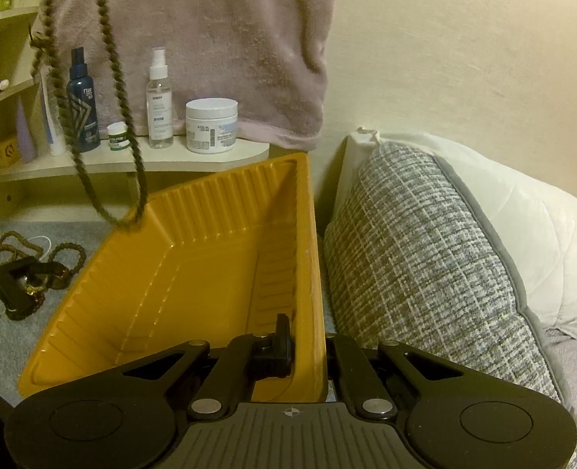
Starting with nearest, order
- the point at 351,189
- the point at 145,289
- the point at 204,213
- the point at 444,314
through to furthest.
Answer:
the point at 444,314
the point at 145,289
the point at 204,213
the point at 351,189

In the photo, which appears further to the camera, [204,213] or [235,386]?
[204,213]

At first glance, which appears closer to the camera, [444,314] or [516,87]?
[444,314]

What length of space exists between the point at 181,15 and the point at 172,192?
0.232 meters

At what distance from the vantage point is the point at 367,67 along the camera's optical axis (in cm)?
36.7

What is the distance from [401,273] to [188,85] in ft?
1.103

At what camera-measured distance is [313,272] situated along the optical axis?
0.130 metres

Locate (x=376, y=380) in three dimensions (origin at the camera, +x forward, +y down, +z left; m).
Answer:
(0.063, 0.036, -0.022)

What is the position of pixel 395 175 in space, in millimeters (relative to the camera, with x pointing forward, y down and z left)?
(258, -56, -100)

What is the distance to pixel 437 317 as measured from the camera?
0.183 meters

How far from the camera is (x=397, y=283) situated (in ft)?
0.713

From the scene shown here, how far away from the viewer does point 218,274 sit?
251 millimetres

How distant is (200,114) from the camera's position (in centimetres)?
30.3

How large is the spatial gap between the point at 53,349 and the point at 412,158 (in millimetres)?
336

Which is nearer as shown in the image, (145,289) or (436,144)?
(145,289)

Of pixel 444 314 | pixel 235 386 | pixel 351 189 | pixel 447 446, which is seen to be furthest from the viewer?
pixel 351 189

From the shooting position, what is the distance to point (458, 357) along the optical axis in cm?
15.9

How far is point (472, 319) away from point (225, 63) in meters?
0.376

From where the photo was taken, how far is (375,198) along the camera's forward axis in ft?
0.870

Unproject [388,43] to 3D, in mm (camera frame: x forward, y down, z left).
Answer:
(342, -284, -145)

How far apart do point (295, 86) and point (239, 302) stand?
0.272 meters

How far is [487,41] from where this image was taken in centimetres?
31.8

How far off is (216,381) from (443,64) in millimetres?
498
